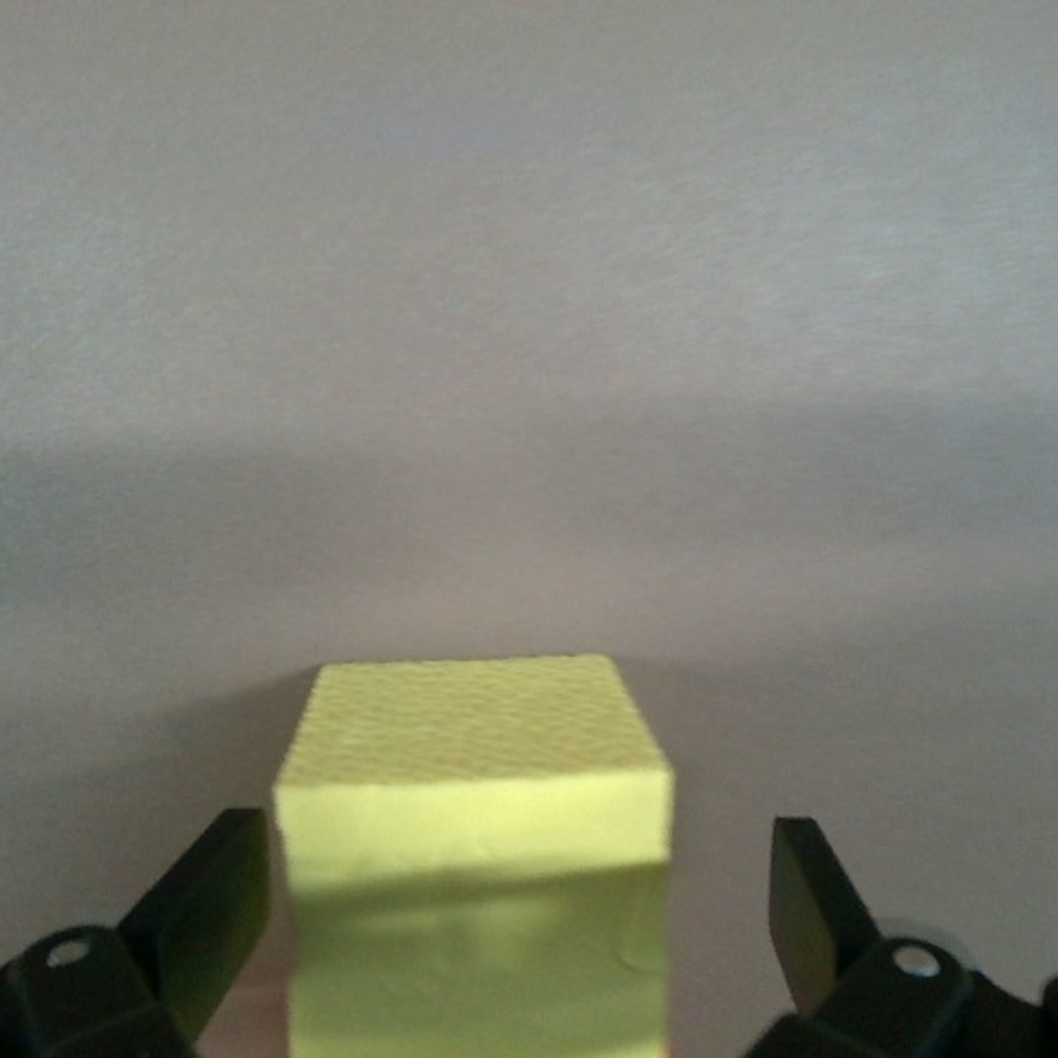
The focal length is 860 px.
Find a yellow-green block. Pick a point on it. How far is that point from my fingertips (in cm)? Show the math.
Where the fingertips would meet: at (521, 861), depth ≈ 16.4 cm
Yellow-green block: at (472, 810), depth ≈ 12.7 cm
Ahead = object depth - fingertip depth = 12.7 - 16.4 = -3.7 cm
Right of the fingertips ≈ -0.5 cm
Down from the fingertips ≈ -2.2 cm
Total distance = √(ahead² + right² + down²) = √((-3.7)² + (-0.5)² + (-2.2)²) = 4.3 cm
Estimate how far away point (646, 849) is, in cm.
13.2
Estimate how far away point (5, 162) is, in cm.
15.5
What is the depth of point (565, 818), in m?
0.129
